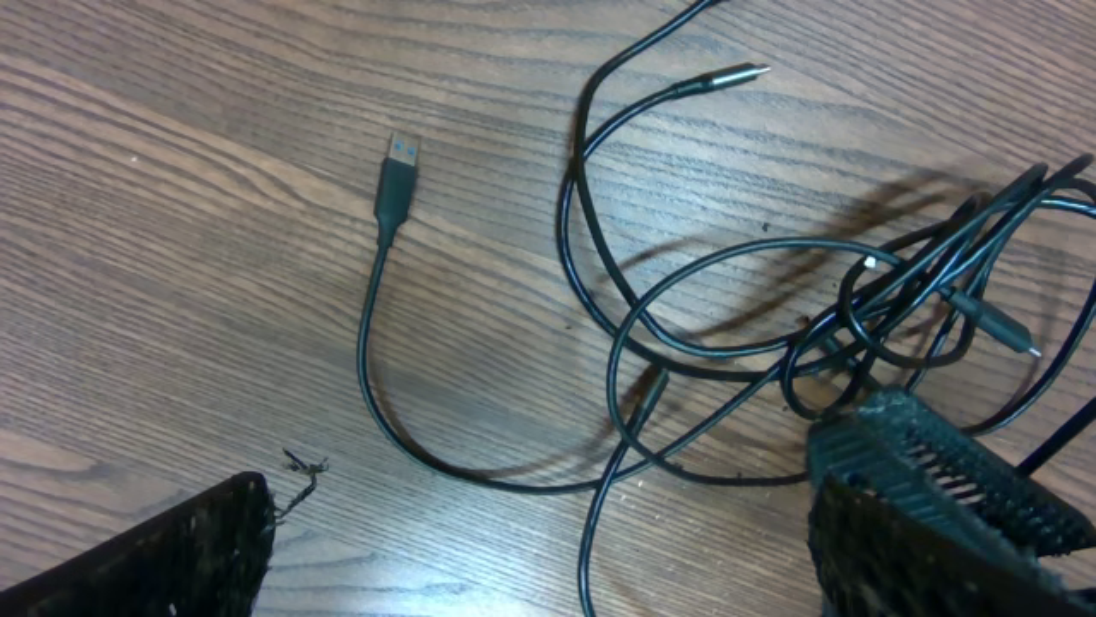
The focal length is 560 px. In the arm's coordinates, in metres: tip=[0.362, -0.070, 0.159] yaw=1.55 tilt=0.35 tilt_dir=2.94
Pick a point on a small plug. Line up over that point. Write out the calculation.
Small plug: at (980, 311)
Where the gripper would land: (522, 343)
Gap right in the image ~ 0.186 m
Gap up in the image ~ 0.021 m
Image right, in the arm's axes = (cos(yaw), sin(yaw)) = (cos(1.55), sin(1.55)) = (0.021, 1.000)
Image up, in the arm's axes = (-sin(yaw), cos(yaw)) = (-1.000, 0.021)
Move = gap right * image right + gap up * image up = 0.186 * (0.021, 1.000) + 0.021 * (-1.000, 0.021) = (-0.017, 0.186) m
Goal = tip + move = (0.362, -0.070) + (-0.017, 0.186) = (0.345, 0.116) m
Distance to move = sqrt((-0.017)**2 + 0.186**2) = 0.187 m
Lined up before moving (within 0.02 m)? 0.187 >= 0.02, so no
